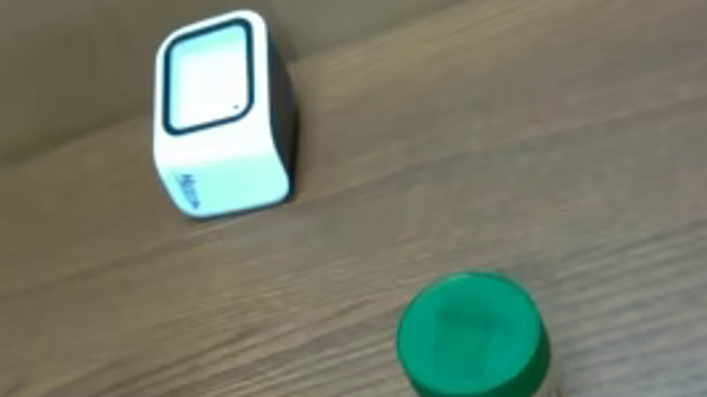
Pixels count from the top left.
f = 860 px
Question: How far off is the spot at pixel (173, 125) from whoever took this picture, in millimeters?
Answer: Looks like 598 millimeters.

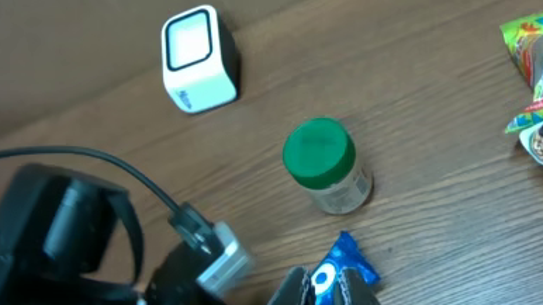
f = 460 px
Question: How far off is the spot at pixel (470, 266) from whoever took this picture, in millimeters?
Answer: Looks like 382 millimeters.

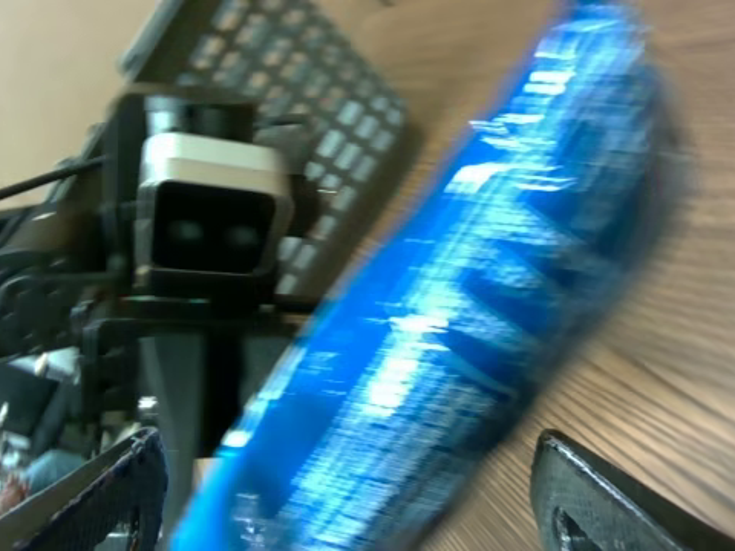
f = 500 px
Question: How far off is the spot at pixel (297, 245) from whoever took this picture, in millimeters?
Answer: Looks like 500 millimeters.

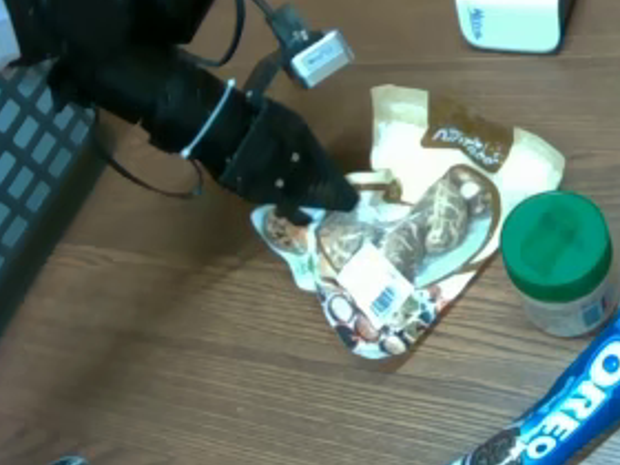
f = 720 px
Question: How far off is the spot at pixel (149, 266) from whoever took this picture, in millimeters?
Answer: Looks like 655 millimeters.

